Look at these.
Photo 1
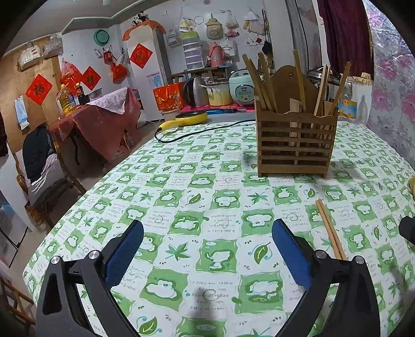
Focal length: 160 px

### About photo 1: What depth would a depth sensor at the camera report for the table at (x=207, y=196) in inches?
9.8 inches

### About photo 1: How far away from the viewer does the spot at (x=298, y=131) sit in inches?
8.6 inches

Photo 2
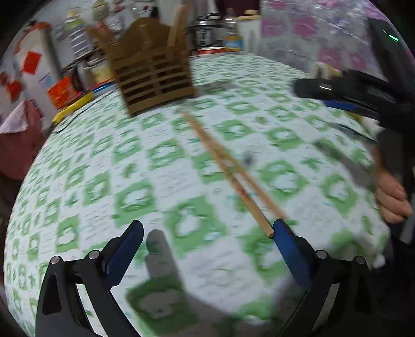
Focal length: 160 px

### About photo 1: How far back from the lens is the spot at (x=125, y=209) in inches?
9.6 inches

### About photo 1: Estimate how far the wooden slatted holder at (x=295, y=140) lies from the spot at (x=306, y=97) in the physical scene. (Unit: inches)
3.8 inches

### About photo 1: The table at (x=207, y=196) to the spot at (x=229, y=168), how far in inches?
3.5 inches

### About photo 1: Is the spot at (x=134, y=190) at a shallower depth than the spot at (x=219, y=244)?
nope

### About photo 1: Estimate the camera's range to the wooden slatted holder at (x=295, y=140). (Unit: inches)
9.0 inches

